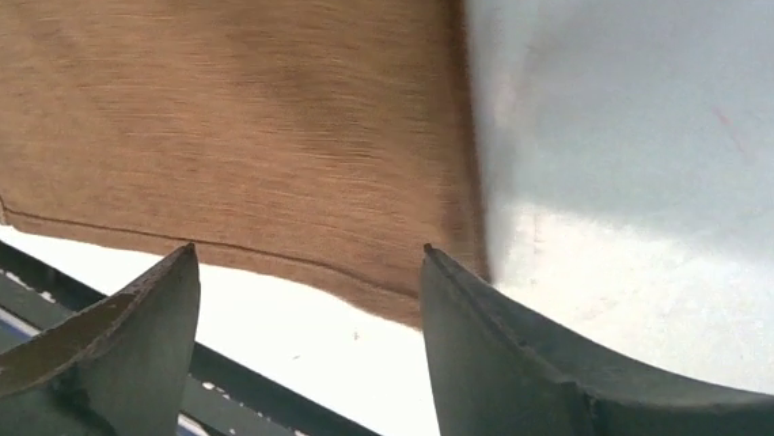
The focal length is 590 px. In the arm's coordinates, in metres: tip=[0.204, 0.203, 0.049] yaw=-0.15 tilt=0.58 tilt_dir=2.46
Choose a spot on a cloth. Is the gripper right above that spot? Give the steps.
Cloth: at (179, 29)
Going straight down, the gripper lands at: (364, 192)
Offset right in the picture ≈ -0.059 m
Offset up in the picture ≈ 0.041 m
Picture right, in the arm's axes = (cos(yaw), sin(yaw)) = (cos(-0.15), sin(-0.15)) = (0.989, -0.149)
Picture up, in the arm's axes = (-sin(yaw), cos(yaw)) = (0.149, 0.989)
Move = offset right × picture right + offset up × picture up = -0.059 × (0.989, -0.149) + 0.041 × (0.149, 0.989) = (-0.052, 0.049) m
Target = tip + move = (0.204, 0.203) + (-0.052, 0.049) = (0.152, 0.252) m
Distance to move = √((-0.052)² + 0.049²) = 0.071 m
Lined up (within 0.02 m)? 0.071 ≥ 0.02, so no
